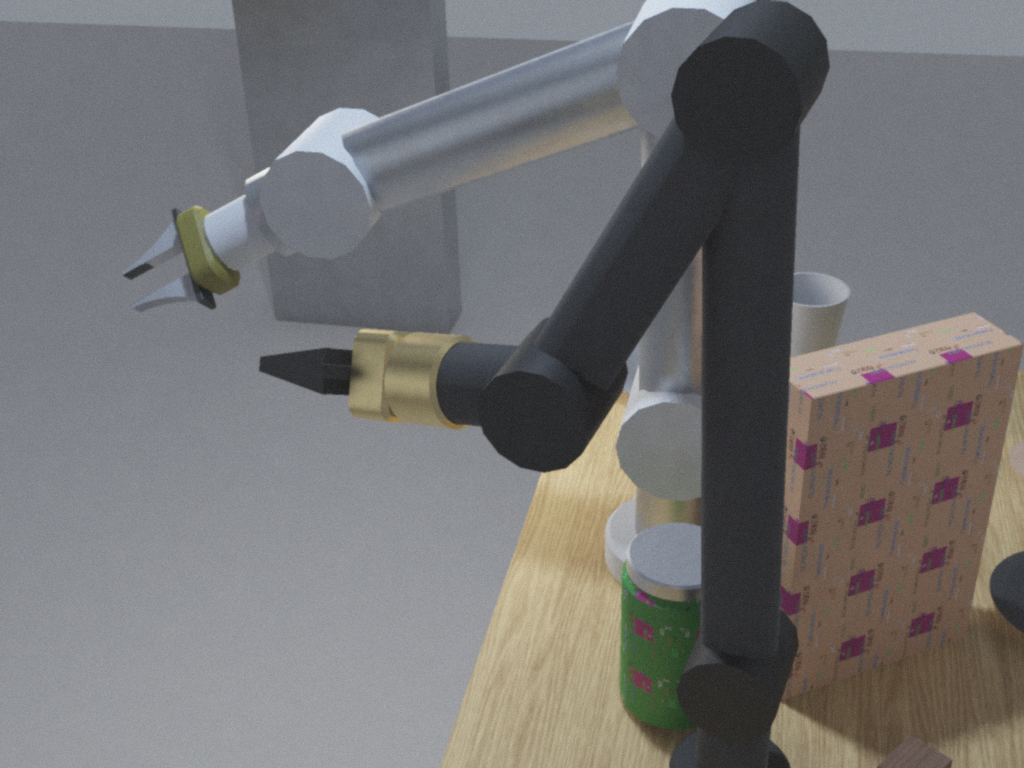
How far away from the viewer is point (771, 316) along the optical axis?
73.1cm

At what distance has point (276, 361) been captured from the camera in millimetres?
895

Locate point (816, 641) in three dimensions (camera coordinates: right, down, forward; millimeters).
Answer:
(241, 204, 1025)

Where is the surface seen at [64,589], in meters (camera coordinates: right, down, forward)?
(-0.900, 0.413, 2.606)

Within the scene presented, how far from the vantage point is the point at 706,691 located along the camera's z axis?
864mm

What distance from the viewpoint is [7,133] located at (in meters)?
4.949

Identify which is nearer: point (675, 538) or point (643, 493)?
point (675, 538)

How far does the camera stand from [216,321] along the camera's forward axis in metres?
3.579

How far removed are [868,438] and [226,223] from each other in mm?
573

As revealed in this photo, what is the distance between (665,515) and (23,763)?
1.544 meters

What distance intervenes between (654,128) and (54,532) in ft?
7.168

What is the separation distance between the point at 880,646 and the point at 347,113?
64.3cm

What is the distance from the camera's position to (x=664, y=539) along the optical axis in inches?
39.08

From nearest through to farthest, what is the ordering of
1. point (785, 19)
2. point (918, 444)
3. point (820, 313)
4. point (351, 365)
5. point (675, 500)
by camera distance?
point (785, 19) → point (351, 365) → point (918, 444) → point (675, 500) → point (820, 313)

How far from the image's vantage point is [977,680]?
3.469 ft

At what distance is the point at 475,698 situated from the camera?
3.464ft

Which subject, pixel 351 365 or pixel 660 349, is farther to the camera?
pixel 660 349
